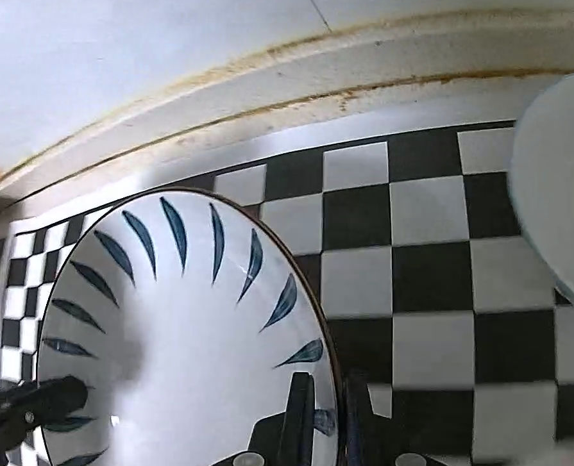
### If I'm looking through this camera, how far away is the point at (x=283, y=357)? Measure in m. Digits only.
0.140

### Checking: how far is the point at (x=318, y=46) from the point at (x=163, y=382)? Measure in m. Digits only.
0.211

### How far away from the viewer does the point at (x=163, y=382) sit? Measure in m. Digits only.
0.166

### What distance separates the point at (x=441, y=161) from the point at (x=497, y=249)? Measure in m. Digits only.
0.061

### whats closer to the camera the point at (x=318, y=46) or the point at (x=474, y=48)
point at (x=474, y=48)

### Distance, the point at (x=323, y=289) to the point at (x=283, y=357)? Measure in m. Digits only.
0.089

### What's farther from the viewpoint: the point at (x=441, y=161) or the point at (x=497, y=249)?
point at (x=441, y=161)

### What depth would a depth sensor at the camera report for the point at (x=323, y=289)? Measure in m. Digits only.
0.225

